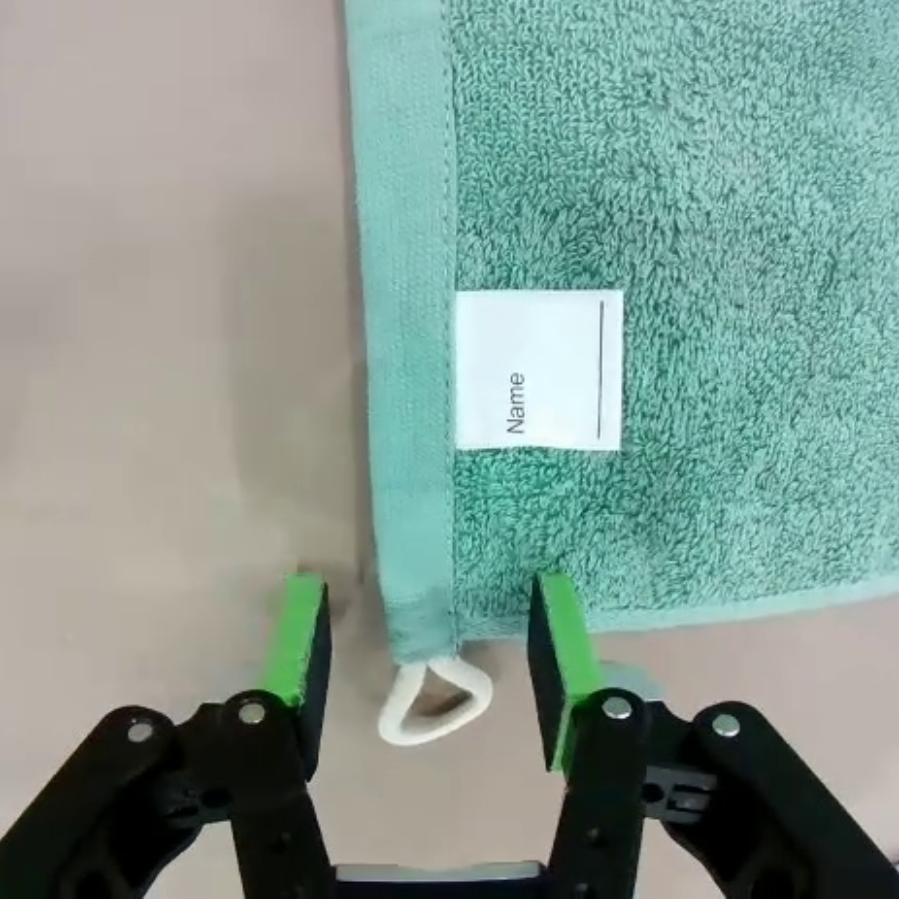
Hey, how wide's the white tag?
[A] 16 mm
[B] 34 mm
[B]
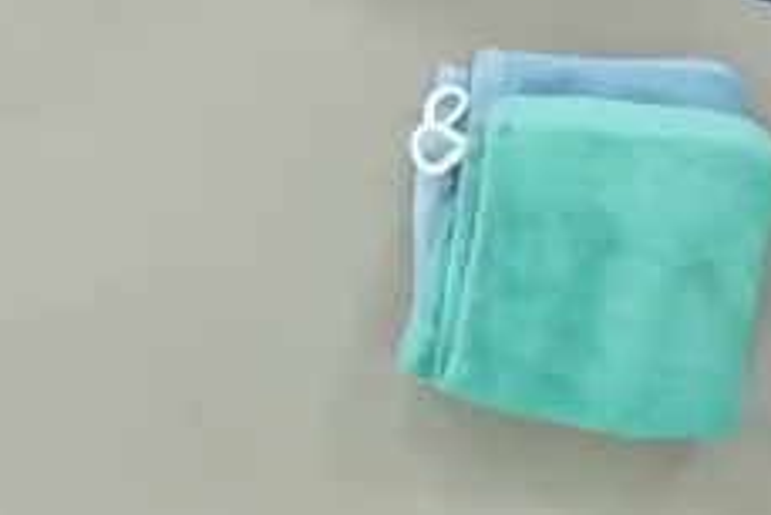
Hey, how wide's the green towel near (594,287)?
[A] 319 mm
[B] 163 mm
[B]
